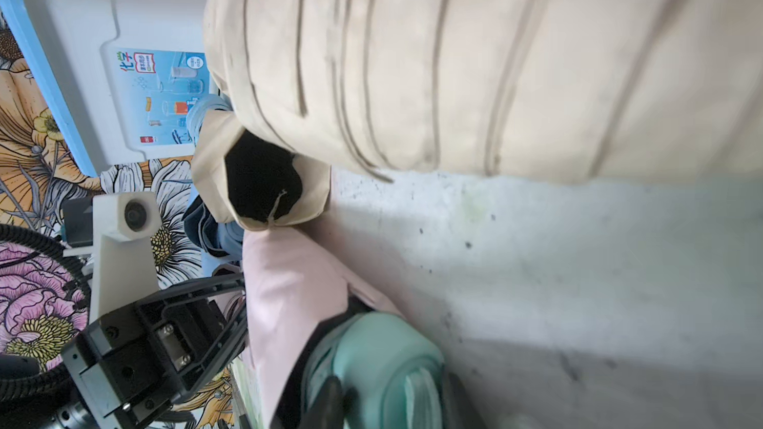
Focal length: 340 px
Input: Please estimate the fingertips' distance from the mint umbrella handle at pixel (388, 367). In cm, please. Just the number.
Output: 1.4
